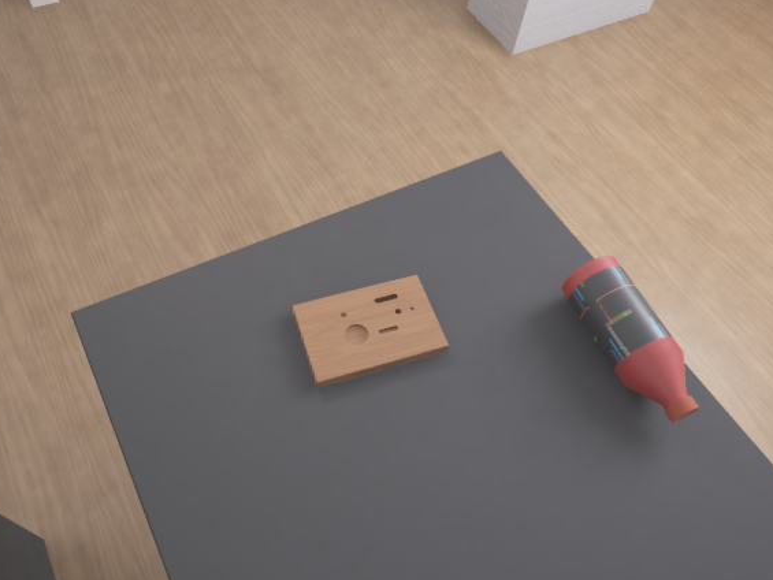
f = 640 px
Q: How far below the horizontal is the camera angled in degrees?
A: 57
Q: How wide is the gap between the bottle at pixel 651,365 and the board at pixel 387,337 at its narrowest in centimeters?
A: 14.8
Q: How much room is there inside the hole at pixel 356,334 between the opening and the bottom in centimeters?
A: 0.5
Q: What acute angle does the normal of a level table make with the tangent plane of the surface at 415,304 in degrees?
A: 89
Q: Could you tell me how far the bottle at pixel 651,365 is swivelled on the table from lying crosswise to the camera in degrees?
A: 67
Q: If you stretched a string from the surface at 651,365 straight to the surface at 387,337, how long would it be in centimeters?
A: 26.5
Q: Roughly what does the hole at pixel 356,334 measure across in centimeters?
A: 2.5
